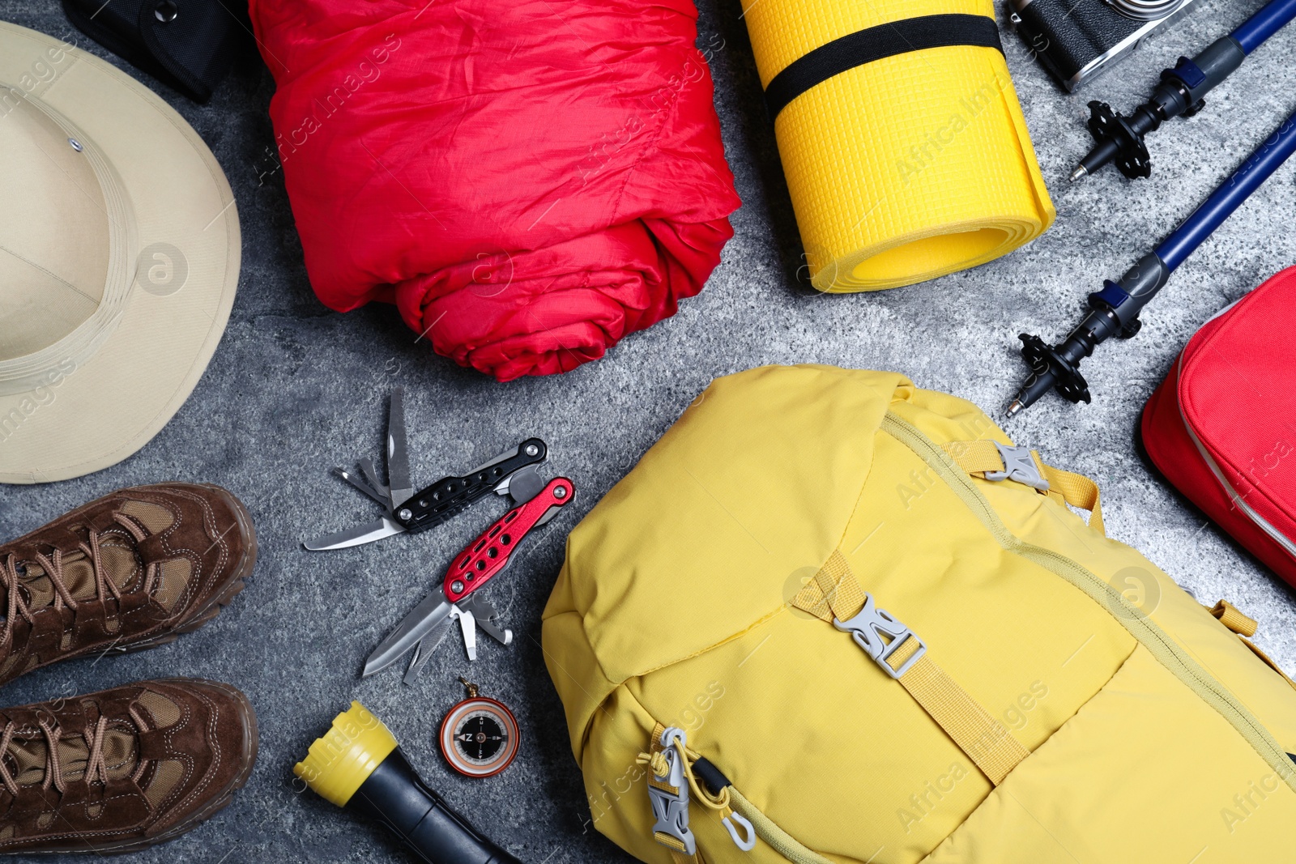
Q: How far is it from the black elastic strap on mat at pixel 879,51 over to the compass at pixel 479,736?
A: roughly 0.499 metres
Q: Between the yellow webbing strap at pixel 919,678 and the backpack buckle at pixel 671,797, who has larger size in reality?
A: The yellow webbing strap, by longest dimension.
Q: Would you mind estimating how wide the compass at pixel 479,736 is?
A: The compass at pixel 479,736: about 0.051 metres.
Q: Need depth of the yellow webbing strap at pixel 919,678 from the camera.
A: Somewhere near 0.554 metres.
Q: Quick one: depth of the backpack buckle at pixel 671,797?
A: The depth is 0.575 metres.
